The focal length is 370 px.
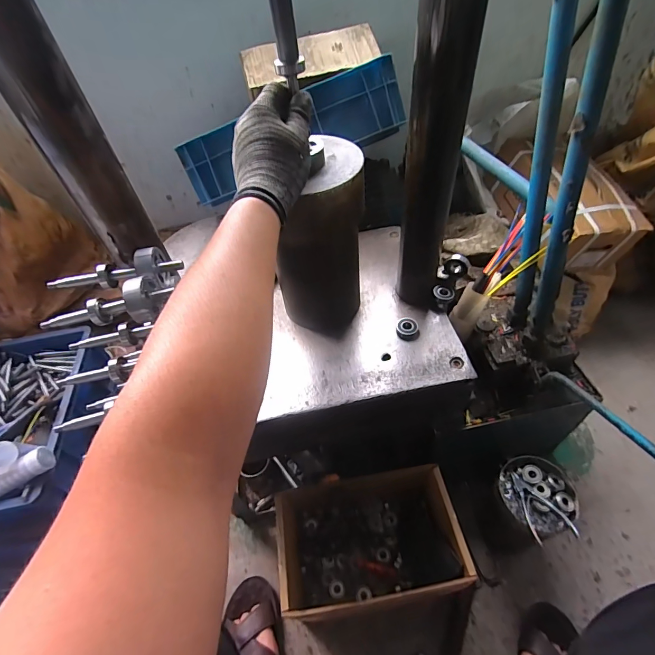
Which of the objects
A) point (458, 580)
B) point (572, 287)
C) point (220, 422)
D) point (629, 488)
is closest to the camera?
point (220, 422)

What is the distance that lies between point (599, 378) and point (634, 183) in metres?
0.523

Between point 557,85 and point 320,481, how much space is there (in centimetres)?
81.1

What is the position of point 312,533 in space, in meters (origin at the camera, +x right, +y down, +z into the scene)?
(-0.031, 0.441, 0.799)

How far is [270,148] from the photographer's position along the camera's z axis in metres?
0.368

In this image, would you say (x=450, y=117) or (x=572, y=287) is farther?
(x=572, y=287)

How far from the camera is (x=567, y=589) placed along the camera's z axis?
0.740 m

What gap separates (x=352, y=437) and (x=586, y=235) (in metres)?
0.720

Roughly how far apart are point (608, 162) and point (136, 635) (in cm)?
133.7

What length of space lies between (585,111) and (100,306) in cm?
59.1

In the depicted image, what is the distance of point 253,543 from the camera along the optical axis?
833 millimetres

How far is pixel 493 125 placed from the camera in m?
1.034

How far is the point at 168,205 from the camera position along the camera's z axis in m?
1.096

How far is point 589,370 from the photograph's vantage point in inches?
39.99

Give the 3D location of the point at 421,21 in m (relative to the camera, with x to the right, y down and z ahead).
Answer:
(0.092, -0.299, 0.365)

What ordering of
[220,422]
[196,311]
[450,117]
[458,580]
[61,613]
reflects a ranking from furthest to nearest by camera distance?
[458,580] > [450,117] > [196,311] > [220,422] > [61,613]

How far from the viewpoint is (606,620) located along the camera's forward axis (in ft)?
1.279

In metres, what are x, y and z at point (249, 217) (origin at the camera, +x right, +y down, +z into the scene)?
(-0.069, -0.097, 0.330)

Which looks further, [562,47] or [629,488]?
[629,488]

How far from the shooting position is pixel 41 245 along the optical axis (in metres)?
0.918

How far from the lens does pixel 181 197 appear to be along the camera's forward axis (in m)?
1.067

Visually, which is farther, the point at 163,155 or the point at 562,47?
the point at 163,155

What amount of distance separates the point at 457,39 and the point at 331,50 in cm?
42.9
